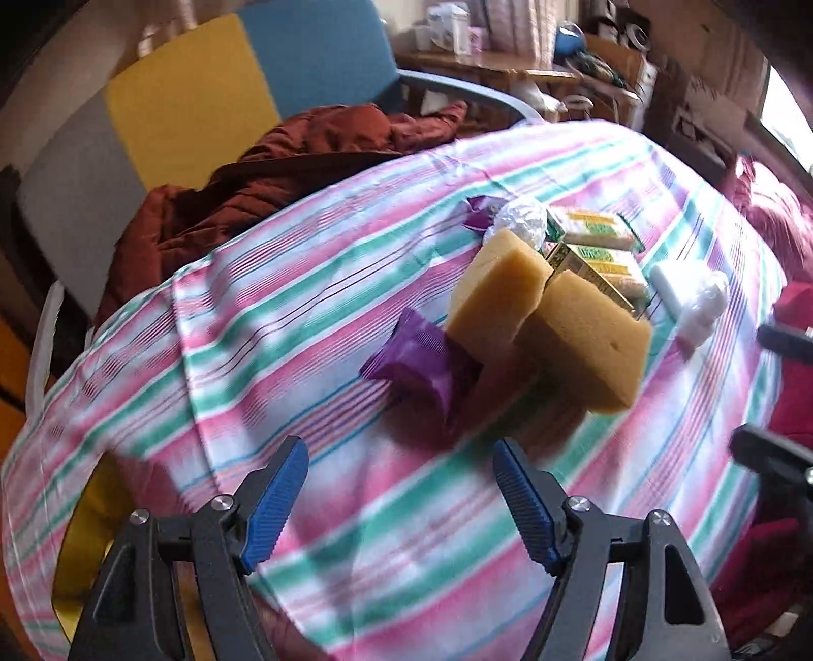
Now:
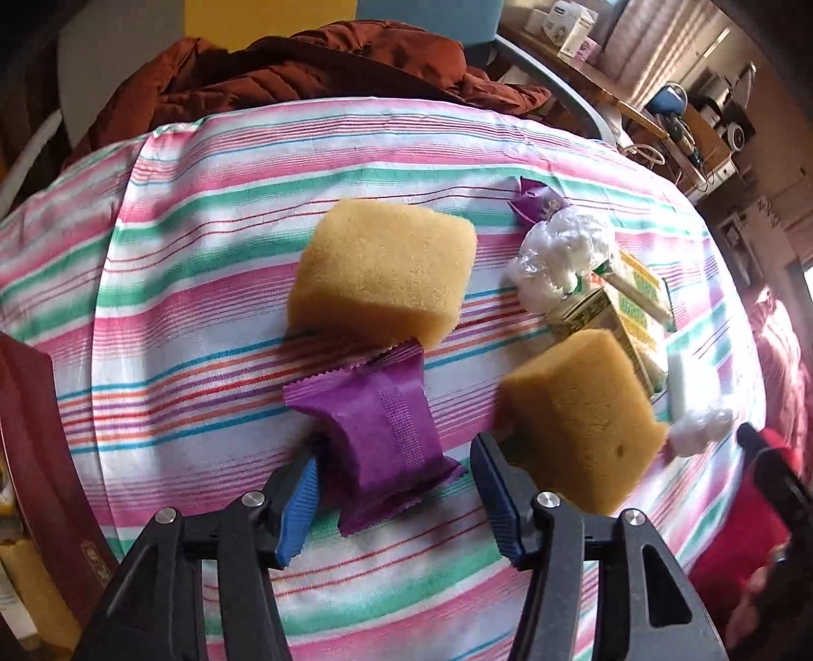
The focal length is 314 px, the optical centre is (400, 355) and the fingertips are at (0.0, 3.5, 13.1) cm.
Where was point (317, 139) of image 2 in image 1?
[309, 239]
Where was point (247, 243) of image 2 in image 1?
[297, 331]
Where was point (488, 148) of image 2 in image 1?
[433, 187]
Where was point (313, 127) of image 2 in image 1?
[301, 231]
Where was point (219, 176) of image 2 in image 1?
[251, 293]
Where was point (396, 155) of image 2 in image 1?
[370, 227]
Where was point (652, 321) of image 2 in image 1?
[617, 252]
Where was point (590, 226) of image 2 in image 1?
[522, 212]
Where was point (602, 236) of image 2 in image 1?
[534, 214]
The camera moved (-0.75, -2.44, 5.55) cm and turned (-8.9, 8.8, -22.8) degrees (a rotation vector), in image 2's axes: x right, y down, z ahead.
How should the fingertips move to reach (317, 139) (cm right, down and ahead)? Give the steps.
Match in image 1: (309, 239)
Lens distortion: too large to triangulate
Estimated depth ≈ 17.8 cm
Right of the camera ≈ -5.8 cm
Down from the camera ≈ -15.3 cm
Offset = (right, down, depth) - fingertips = (-5.8, -15.3, 17.8) - (0.0, 3.5, 13.1) = (-5.8, -18.8, 4.7) cm
Between the fingers? no
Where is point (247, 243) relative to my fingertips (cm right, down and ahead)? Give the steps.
Match in image 1: (297, 331)
Lens distortion: too large to triangulate
Estimated depth ≈ 14.3 cm
Right of the camera ≈ -8.0 cm
Down from the camera ≈ -5.9 cm
Offset = (right, down, depth) - fingertips = (-8.0, -5.9, 14.3) - (0.0, 3.5, 13.1) = (-8.0, -9.4, 1.2) cm
Between the fingers? no
